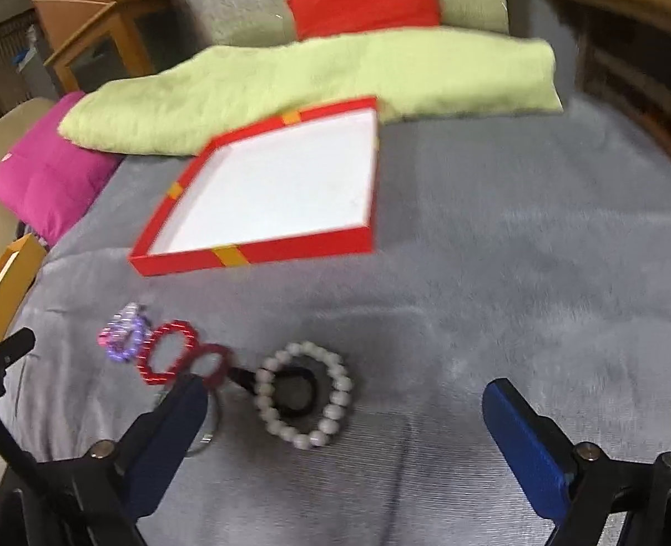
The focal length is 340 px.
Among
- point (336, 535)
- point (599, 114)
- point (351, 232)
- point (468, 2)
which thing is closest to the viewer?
point (336, 535)

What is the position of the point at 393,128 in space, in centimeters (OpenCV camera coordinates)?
(7.6, -19.1, 41.8)

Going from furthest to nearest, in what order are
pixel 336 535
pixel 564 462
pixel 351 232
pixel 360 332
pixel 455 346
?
pixel 351 232, pixel 360 332, pixel 455 346, pixel 336 535, pixel 564 462

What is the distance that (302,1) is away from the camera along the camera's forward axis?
743 millimetres

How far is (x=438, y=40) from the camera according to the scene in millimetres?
401

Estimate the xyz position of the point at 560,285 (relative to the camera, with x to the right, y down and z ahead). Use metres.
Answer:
(0.164, 0.008, 0.211)

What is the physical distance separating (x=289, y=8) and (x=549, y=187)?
920 mm

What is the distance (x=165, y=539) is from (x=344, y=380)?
0.173m

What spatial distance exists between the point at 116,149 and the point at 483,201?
61.9cm

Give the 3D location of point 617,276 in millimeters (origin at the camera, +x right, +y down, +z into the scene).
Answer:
(221, 2, 200)

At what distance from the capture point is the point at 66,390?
0.259m

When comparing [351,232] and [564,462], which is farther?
[351,232]

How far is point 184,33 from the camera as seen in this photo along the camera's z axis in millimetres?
866

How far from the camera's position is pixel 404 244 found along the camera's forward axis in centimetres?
27.2

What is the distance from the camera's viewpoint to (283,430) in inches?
7.40

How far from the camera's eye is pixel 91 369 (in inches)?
10.53

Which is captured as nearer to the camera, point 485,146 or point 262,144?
point 485,146

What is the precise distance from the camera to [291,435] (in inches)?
7.29

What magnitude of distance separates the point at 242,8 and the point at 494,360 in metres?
1.158

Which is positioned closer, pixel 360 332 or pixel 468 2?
pixel 360 332

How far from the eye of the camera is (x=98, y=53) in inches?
29.36

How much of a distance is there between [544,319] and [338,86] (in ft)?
1.365

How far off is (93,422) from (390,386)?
10.35 inches
